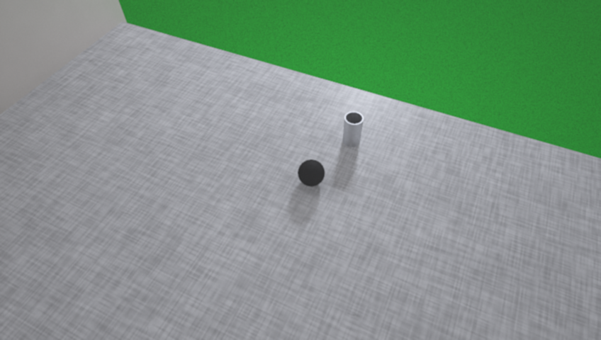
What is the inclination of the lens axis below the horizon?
51 deg.
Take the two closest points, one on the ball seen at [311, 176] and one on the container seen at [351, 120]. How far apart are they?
0.077 m.
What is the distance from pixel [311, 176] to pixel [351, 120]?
0.137 m.
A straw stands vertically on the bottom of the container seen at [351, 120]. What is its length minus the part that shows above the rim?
0.051 m.
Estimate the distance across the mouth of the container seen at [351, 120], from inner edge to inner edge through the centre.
0.027 m.
